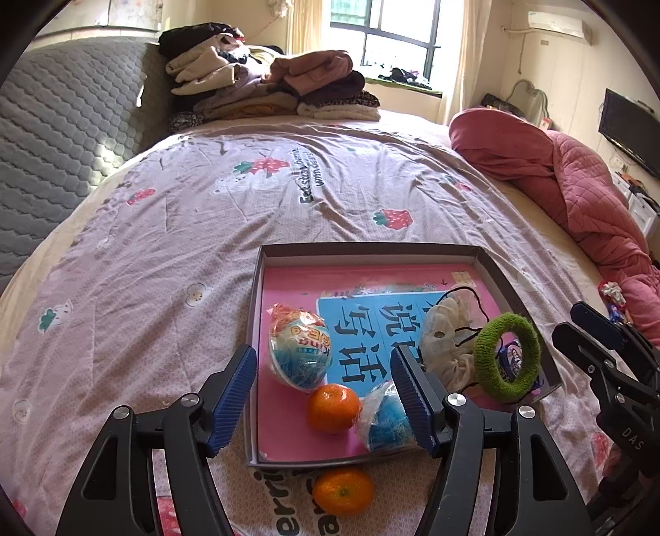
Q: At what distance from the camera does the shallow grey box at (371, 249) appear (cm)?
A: 30.6
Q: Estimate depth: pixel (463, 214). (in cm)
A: 43.8
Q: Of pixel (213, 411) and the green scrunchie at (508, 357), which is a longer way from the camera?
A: green scrunchie at (508, 357)
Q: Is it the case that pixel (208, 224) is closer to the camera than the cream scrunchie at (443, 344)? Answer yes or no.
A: no
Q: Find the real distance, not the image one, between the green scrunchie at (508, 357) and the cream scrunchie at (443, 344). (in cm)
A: 8.1
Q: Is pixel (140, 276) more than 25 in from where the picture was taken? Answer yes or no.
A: no
